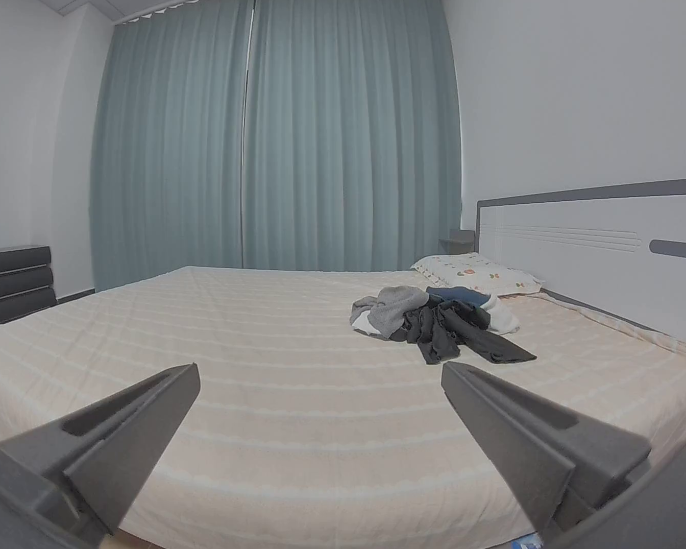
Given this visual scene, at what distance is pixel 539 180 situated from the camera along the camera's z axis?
3.452ft

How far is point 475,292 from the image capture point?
808mm

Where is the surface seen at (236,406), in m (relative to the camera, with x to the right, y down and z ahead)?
(-0.182, 0.238, 0.427)

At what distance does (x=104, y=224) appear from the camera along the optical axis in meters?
1.869

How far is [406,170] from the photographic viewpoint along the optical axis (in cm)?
187.0

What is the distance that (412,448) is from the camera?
356 millimetres

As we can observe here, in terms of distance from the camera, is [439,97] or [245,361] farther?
[439,97]

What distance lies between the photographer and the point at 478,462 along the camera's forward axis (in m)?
0.315

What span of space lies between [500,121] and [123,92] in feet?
10.232

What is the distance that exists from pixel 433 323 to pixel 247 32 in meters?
2.514

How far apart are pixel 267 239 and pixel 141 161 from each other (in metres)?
1.368

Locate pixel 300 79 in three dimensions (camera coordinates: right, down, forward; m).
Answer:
(-0.302, -1.490, 1.684)

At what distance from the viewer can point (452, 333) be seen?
0.688 m

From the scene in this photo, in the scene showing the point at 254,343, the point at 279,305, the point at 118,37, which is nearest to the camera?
the point at 254,343

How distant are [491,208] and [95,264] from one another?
336.4cm

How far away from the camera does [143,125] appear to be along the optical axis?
169.8 cm

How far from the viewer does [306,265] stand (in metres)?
1.980

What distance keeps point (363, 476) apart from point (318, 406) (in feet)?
0.531

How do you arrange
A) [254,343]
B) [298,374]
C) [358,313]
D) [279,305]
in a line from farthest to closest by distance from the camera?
[279,305] > [358,313] > [254,343] > [298,374]

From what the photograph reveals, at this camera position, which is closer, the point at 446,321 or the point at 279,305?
the point at 446,321

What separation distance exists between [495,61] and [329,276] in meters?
1.656

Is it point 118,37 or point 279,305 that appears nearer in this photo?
point 279,305

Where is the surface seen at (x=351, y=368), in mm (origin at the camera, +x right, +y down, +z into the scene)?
(21, 209, 580)
